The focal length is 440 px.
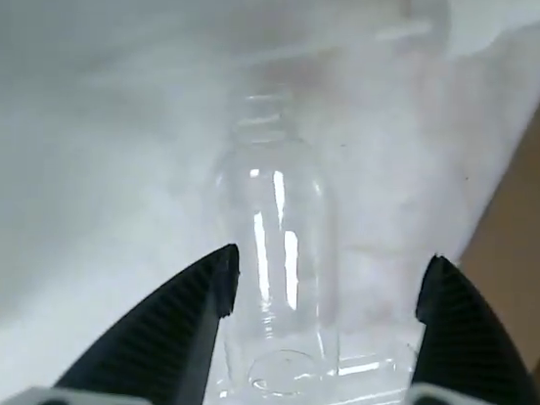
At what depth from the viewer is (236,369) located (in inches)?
7.34

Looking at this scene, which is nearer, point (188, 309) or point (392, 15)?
point (188, 309)

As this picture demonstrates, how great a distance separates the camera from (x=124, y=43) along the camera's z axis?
0.445ft

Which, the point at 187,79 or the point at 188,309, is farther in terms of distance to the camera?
the point at 187,79

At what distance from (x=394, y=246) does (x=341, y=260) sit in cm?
2.2

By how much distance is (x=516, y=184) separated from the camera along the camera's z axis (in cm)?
17.6

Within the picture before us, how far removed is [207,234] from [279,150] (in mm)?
40

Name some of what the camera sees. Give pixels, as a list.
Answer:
- clear bottle [278, 246]

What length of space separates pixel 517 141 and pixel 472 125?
0.021 meters

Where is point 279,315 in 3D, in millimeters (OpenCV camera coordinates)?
(4, 46, 180)

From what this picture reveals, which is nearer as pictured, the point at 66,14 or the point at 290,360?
the point at 66,14

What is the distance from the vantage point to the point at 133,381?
0.083 meters

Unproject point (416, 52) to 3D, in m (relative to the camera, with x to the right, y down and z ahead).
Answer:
(0.049, -0.051, 0.151)

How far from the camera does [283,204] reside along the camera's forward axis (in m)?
0.162

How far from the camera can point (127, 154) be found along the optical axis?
0.147 metres

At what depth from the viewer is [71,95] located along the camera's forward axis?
0.453 feet

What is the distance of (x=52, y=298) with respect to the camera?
16.1 cm

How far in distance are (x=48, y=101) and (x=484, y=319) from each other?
0.136m
